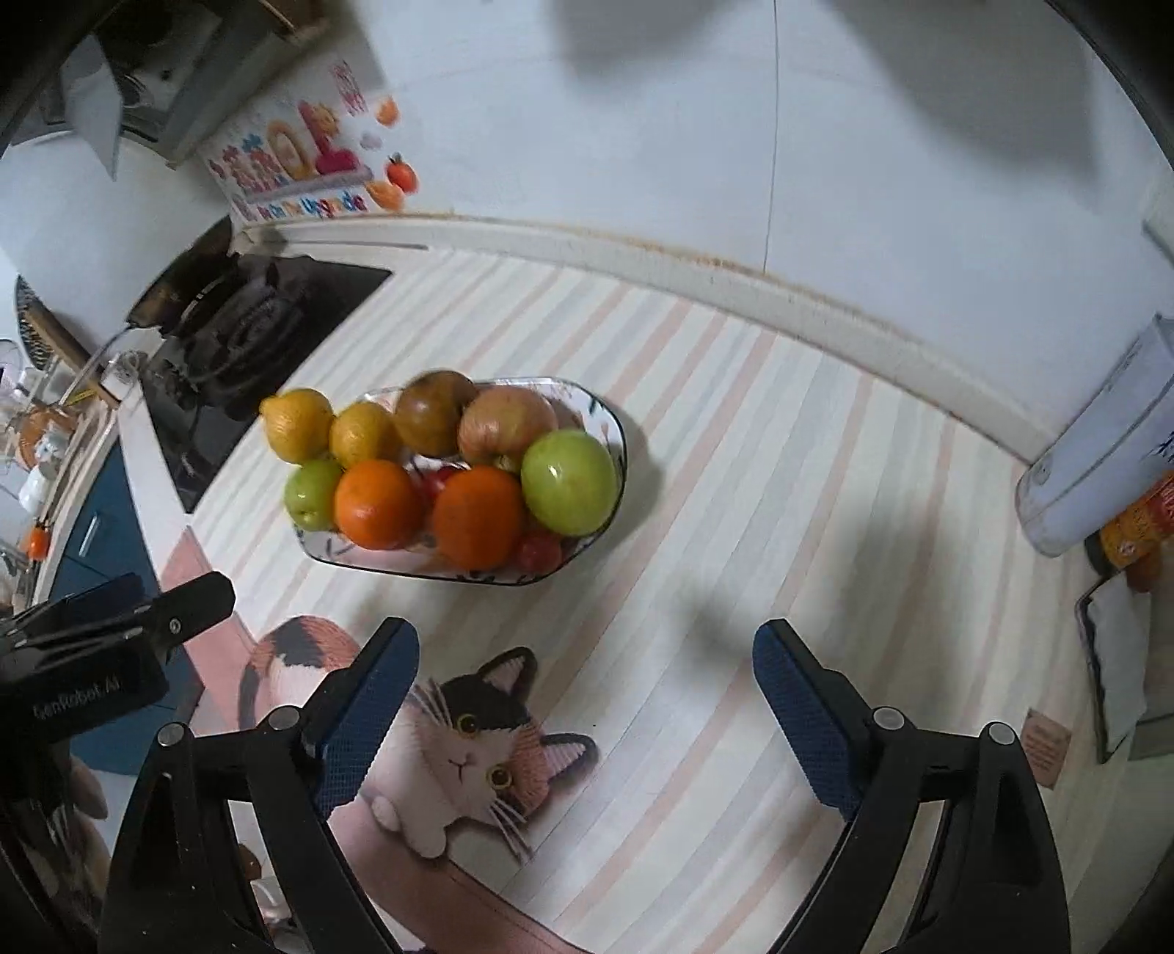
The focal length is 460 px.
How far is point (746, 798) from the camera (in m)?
0.210
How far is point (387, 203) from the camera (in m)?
0.494
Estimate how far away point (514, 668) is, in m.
0.269
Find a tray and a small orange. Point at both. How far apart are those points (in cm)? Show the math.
Tray: pixel (577, 409), depth ≈ 32.4 cm
Small orange: pixel (478, 514), depth ≈ 25.5 cm
Gap in the image plane ≈ 9.2 cm
Depth gap = 32.4 - 25.5 = 6.9 cm
Straight-line distance = √(gap in the image plane² + depth gap²) = √(9.2² + 6.9²) = 11.5 cm
